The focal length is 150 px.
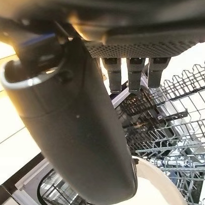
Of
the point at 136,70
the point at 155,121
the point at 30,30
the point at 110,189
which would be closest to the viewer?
the point at 30,30

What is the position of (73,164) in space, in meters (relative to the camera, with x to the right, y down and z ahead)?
(-0.013, 0.028, 0.068)

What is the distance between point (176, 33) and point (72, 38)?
0.126ft

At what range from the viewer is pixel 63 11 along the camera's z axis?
0.155 ft

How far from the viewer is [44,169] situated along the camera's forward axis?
35.4cm

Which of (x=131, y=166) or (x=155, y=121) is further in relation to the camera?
(x=155, y=121)

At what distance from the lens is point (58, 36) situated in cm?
5.1

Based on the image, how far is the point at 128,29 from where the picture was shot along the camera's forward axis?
0.053 meters

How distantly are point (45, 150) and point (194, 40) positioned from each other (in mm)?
79

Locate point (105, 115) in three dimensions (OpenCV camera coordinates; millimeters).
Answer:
(1, 6, 67)

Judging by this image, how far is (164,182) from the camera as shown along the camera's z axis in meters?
0.227

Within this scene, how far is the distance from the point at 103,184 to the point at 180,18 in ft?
0.257

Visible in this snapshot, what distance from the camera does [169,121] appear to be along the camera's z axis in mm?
531

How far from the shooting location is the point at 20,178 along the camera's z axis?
1.082 ft

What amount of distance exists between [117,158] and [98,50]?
2.15 inches

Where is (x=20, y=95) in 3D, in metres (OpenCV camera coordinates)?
(-0.026, -0.002, 0.054)

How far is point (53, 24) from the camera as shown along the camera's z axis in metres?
0.051

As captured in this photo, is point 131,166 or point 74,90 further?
point 131,166

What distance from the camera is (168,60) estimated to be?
12.1 centimetres

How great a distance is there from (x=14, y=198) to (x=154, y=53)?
0.366m

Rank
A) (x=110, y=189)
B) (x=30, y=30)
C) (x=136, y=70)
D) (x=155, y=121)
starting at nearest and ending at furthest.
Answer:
(x=30, y=30) → (x=110, y=189) → (x=136, y=70) → (x=155, y=121)

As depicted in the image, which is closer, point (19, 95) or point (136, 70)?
point (19, 95)

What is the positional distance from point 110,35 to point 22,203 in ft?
1.219
